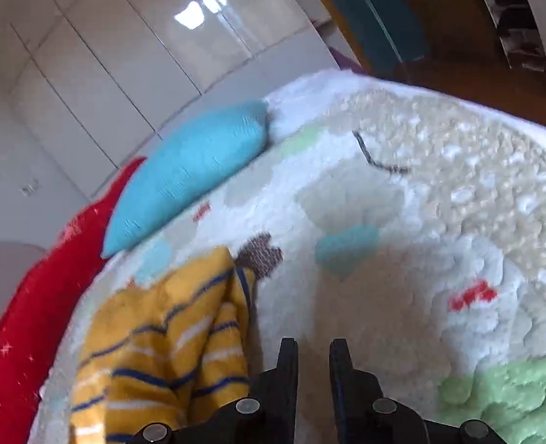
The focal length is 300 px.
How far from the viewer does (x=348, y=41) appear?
88.91 inches

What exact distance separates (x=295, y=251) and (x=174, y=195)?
1.205 feet

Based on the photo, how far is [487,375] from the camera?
9.5 centimetres

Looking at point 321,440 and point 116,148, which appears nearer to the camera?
point 321,440

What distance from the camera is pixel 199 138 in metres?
0.535

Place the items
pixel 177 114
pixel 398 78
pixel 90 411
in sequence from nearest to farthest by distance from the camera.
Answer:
pixel 90 411 < pixel 177 114 < pixel 398 78

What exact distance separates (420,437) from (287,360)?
0.181ft

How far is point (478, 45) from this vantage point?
1596 mm

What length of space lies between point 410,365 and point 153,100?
2203 mm

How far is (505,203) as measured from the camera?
15.3 centimetres

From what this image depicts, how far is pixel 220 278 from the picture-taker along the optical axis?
219 mm

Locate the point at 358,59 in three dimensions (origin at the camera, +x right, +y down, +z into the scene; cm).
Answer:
(70.0, -147.4, 235.0)

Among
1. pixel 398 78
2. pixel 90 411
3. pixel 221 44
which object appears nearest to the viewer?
pixel 90 411

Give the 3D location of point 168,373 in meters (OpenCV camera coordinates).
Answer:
(-0.067, 0.089, 0.161)

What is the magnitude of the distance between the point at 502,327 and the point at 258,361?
6.05 inches

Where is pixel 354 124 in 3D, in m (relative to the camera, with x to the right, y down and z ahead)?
(0.099, -0.125, 0.360)

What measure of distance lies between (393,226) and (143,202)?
503 mm

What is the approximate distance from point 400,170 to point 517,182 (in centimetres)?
10.5

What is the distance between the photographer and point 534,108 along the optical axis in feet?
3.254

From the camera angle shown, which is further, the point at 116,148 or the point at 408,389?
the point at 116,148

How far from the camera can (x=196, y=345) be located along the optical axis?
176 millimetres

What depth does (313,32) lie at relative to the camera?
5.695 ft
